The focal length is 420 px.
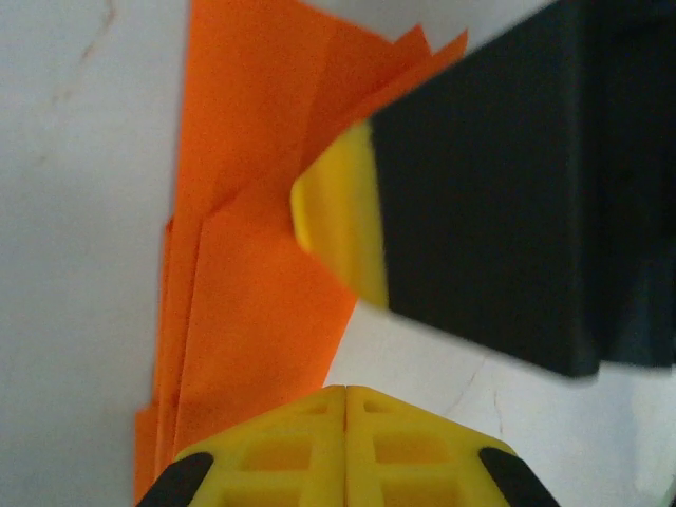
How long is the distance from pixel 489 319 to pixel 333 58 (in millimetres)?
80

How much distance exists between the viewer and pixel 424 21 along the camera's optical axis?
5.16 inches

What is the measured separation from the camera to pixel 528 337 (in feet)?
0.22

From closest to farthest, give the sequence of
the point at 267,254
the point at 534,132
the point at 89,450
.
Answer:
1. the point at 534,132
2. the point at 89,450
3. the point at 267,254

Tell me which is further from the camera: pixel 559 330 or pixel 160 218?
pixel 160 218

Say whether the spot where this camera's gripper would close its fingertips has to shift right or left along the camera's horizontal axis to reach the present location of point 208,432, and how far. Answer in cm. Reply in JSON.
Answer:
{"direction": "left", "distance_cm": 3.2}

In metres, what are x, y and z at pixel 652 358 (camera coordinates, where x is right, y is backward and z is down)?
(0.052, -0.067, 0.017)

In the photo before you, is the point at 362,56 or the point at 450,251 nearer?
the point at 450,251

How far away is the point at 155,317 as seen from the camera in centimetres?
8.8

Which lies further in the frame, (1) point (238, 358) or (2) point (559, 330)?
(1) point (238, 358)

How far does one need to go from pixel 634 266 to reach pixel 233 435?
7.0cm

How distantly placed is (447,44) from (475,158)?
93 mm

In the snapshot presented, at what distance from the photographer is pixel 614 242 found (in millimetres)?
65

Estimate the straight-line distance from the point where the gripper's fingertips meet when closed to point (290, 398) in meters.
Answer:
0.02

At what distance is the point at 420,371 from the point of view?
141 millimetres

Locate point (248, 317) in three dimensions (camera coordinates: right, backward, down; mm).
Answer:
(-22, -101, 16)

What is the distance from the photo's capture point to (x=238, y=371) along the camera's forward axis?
3.93 inches

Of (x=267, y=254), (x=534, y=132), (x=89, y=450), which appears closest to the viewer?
(x=534, y=132)

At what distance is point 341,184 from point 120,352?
56 mm

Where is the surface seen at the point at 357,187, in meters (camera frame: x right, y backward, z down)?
(0.003, -0.075, -0.012)

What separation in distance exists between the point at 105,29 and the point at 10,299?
53mm

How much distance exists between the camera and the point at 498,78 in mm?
62

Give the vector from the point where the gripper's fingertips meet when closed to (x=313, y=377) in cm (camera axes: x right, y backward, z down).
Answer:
(-0.8, -2.0, -0.1)

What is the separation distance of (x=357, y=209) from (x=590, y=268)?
0.04m

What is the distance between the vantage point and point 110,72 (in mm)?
80

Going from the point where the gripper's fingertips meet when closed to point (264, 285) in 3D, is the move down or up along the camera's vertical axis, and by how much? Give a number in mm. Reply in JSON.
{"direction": "up", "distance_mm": 27}

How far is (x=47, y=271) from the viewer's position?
0.08m
